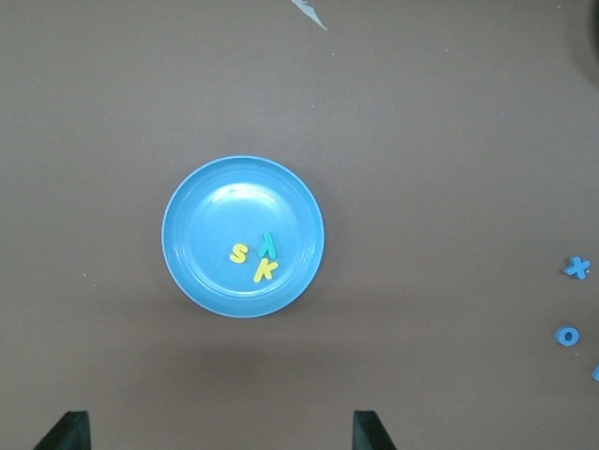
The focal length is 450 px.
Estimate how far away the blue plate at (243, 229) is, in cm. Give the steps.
True span ≈ 19.6 cm
Edge pixels: (161, 236), (323, 236)
Span in pixels = 323 − 161 = 162 px
Distance = focal length × true span ÷ span in pixels = 450 × 19.6 ÷ 162 = 54.4 cm
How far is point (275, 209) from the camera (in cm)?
55.5
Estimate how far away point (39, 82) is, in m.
0.551
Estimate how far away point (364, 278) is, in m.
0.568
